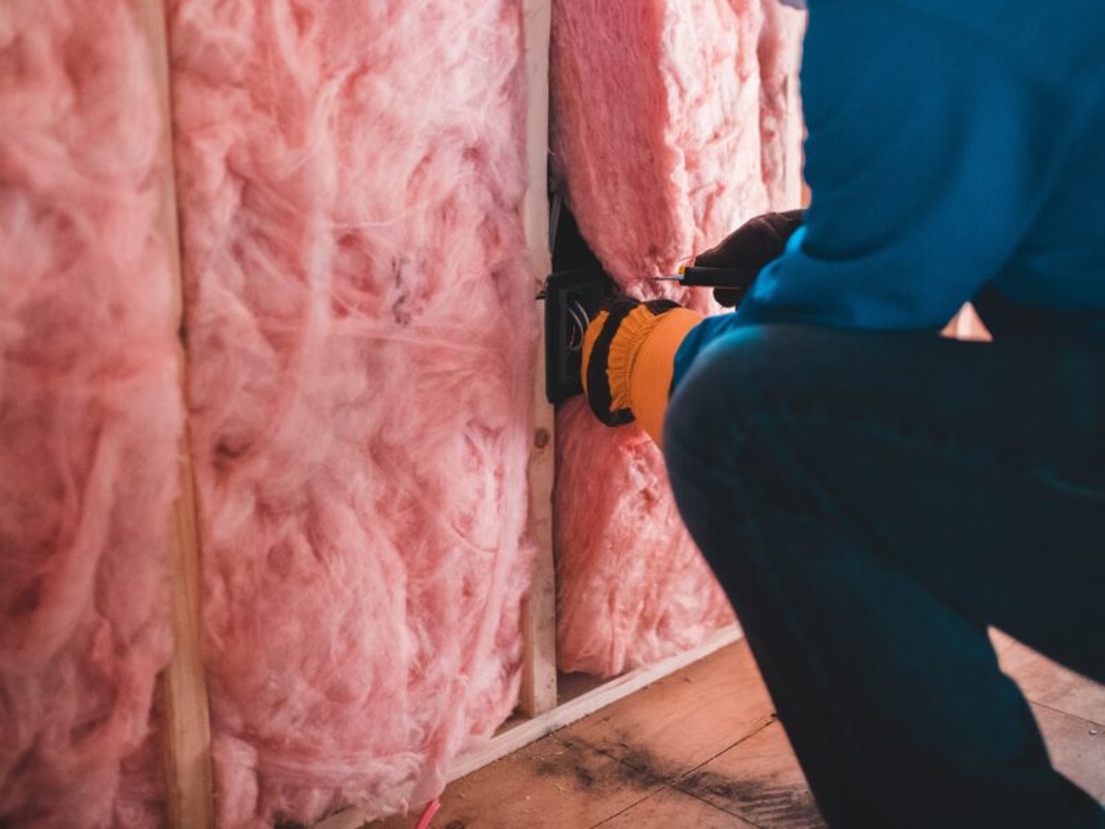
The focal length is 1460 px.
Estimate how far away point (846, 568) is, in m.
1.147
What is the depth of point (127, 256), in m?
1.297
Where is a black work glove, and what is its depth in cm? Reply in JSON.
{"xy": [750, 250], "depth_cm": 159.0}
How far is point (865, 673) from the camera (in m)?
1.144
